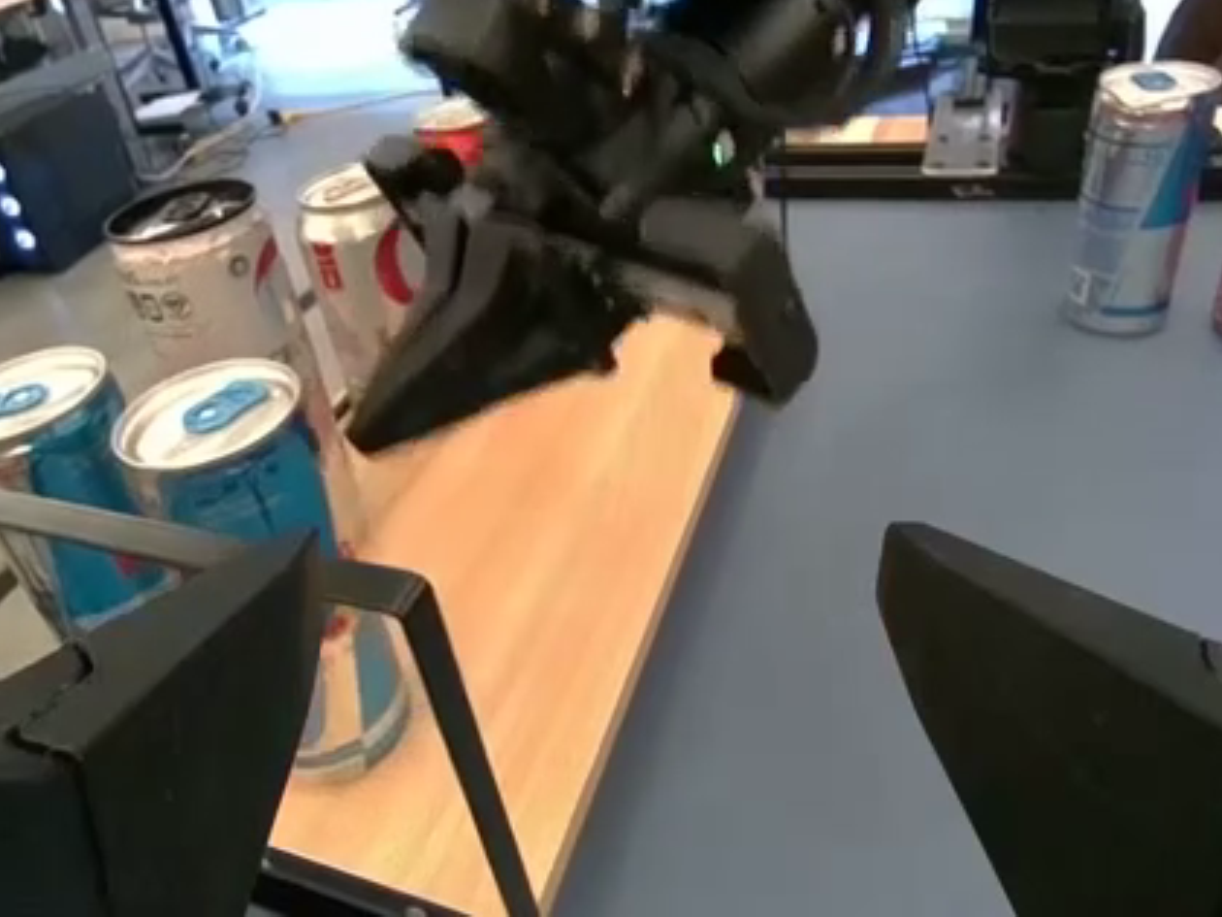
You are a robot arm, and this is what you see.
### Leave the leftmost of the two items and take the other. Which one gets taken, the slim blue-and-silver can near (1156, 97) or the silver-and-red cola can near (362, 245)?
The slim blue-and-silver can

### Scanning the image from left to right, is the slim blue-and-silver can near (1156, 97) passed before the silver-and-red cola can near (362, 245)?
No

